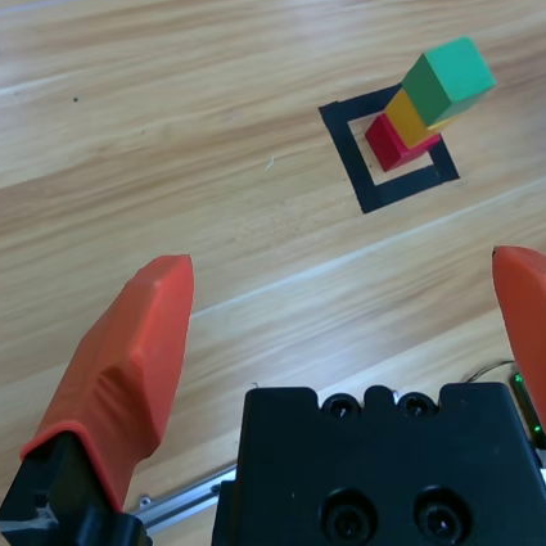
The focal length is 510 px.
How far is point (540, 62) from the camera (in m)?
0.512
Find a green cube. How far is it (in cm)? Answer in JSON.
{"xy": [450, 77], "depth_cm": 34.1}
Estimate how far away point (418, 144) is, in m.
0.403
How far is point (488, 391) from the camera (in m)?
0.080
